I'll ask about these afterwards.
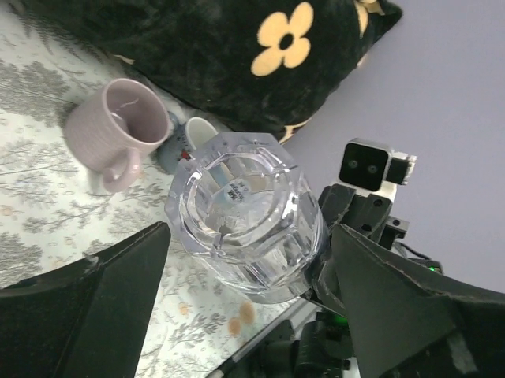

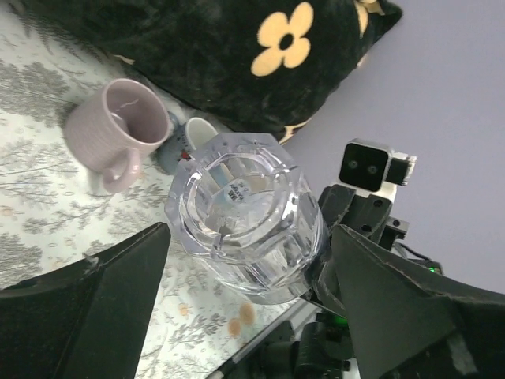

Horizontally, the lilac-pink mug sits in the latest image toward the left.
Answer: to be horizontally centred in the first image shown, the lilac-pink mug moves right.
